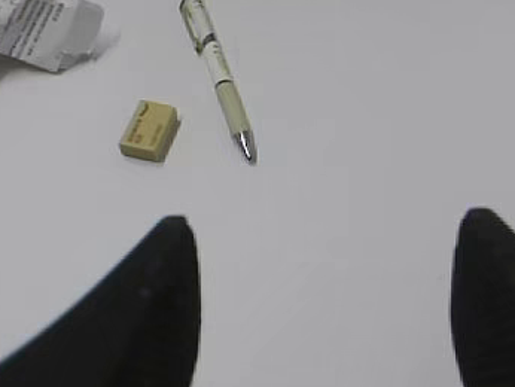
How far should the hand move laterally to line up with the eraser at <151, 131>?
A. right 0.093 metres
B. left 0.093 metres
Answer: B. left 0.093 metres
How much does the wrist need to advance for the fingertips to be even with the pen at <194, 12>?
A. 0.211 metres
B. 0.350 metres
Answer: B. 0.350 metres
Moving forward 0.4 metres along where it's aimed, does the hand stay short of the eraser at <151, 131>?
A. No
B. Yes
Answer: A. No
Where does the pen at <194, 12> sit, left or right, with respect to the gripper?
A. left
B. right
Answer: A. left
